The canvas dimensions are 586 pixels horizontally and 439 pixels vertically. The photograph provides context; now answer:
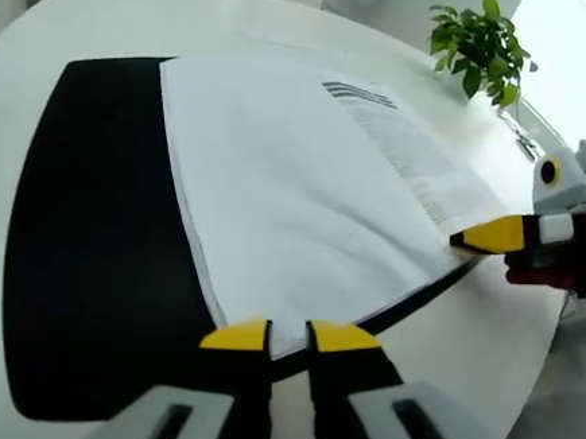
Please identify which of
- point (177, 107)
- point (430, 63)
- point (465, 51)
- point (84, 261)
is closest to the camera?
point (84, 261)

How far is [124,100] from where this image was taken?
0.642ft

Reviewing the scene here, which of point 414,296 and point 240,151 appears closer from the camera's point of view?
point 414,296

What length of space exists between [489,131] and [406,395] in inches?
31.92

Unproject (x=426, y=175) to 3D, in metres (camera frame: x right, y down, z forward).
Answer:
(0.137, -0.042, 0.267)

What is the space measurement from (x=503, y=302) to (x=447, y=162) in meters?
0.19

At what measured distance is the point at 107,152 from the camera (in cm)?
15.9

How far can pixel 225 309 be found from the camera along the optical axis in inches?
5.11

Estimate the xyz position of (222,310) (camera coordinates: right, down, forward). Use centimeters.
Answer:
(-3.3, 4.4, 12.9)

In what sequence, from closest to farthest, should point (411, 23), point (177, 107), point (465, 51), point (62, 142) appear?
1. point (62, 142)
2. point (177, 107)
3. point (465, 51)
4. point (411, 23)

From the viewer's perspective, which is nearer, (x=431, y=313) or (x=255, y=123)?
(x=431, y=313)

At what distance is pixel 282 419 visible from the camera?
4.29 inches

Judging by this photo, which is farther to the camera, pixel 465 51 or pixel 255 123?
pixel 465 51

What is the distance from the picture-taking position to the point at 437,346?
0.521 ft

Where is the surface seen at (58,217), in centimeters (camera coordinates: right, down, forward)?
(-13.2, 0.3, 12.1)

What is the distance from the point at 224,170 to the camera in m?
0.18

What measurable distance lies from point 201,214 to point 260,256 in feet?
0.14

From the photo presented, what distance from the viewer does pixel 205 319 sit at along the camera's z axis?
126mm

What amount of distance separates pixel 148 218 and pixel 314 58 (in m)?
0.39

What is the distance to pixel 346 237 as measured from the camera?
0.18 metres

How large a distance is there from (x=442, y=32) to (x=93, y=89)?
37.43 inches

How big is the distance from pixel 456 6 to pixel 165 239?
296.8 centimetres

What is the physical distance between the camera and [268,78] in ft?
0.95
